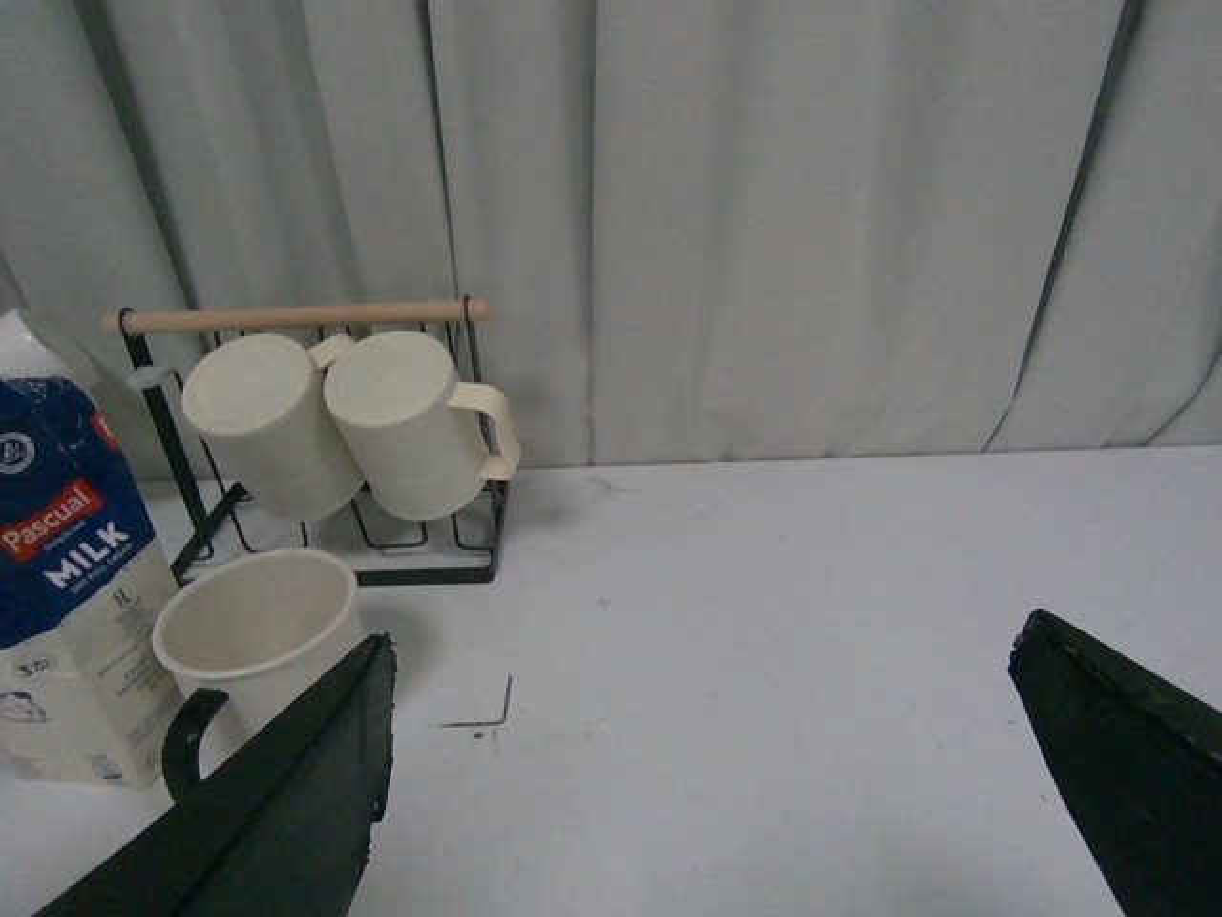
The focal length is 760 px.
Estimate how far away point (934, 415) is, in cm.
62.4
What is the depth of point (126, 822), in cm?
36.9
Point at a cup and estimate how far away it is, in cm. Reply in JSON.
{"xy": [401, 405], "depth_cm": 42.5}
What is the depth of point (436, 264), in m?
0.511
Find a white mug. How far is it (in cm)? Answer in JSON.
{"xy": [264, 621], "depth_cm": 41.5}
